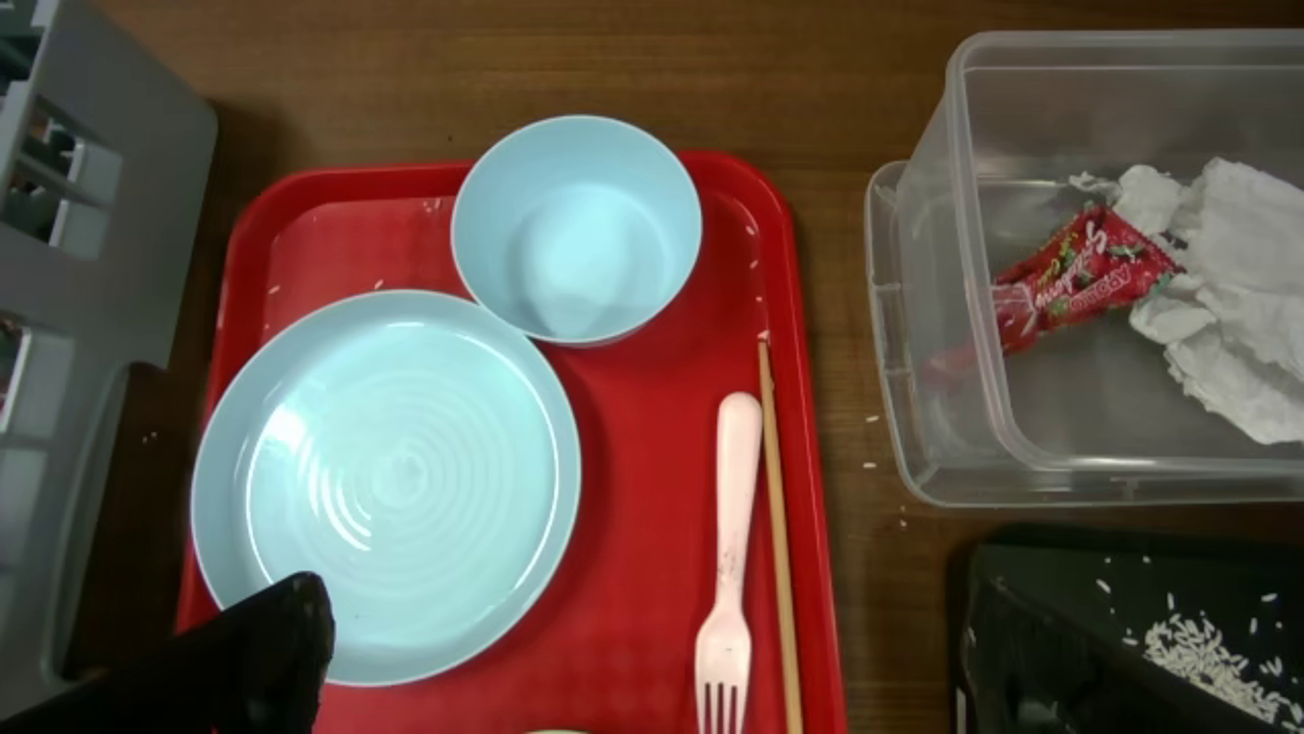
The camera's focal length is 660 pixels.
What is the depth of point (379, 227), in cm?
36.6
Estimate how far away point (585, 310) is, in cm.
34.9
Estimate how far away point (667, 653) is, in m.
0.307
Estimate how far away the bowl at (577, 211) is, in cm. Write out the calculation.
Physical size ≈ 11.6 cm
Opposite edges: (517, 328), (636, 128)
Size in the image = √((636 - 517)² + (328 - 128)²) = 233 px
Depth = focal length × physical size / size in the image = 660 × 11.6 / 233 = 32.9 cm
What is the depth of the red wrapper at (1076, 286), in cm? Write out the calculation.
Physical size ≈ 4.4 cm
Opposite edges: (1047, 242), (1095, 315)
Size in the image = √((1095 - 1047)² + (315 - 242)²) = 87 px
Depth = focal length × physical size / size in the image = 660 × 4.4 / 87 = 33.4 cm
